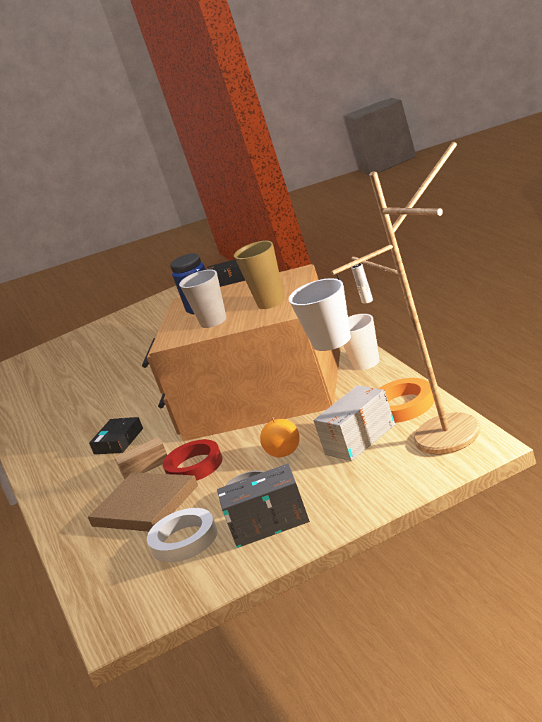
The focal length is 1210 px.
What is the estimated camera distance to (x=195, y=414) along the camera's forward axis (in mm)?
2237

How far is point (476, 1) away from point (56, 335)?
228.9 cm

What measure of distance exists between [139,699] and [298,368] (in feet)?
2.960

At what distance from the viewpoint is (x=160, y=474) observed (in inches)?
84.00

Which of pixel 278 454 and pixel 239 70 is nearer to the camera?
pixel 278 454

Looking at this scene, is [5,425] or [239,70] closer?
[5,425]

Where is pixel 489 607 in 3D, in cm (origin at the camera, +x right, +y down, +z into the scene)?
(45.5, 51.4, 252.1)

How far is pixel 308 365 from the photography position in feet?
7.105

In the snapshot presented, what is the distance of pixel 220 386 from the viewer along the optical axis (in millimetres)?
2204

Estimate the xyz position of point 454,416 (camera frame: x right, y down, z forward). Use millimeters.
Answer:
(306, 92, 2014)

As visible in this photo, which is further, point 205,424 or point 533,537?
point 533,537

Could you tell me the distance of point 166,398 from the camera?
224.4cm

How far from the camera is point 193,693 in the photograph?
2.568 m

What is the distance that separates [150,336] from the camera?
109.64 inches

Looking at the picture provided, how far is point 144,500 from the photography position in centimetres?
206.6

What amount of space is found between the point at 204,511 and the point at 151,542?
0.330ft

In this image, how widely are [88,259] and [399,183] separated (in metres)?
1.464
